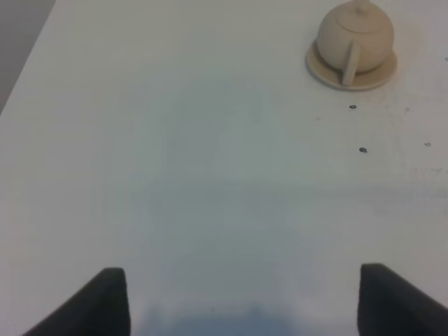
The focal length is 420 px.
EE-frame delta to the round light tan ceramic teapot at [355, 35]: right 13.5 centimeters, up 2.9 centimeters, forward 37.6 centimeters
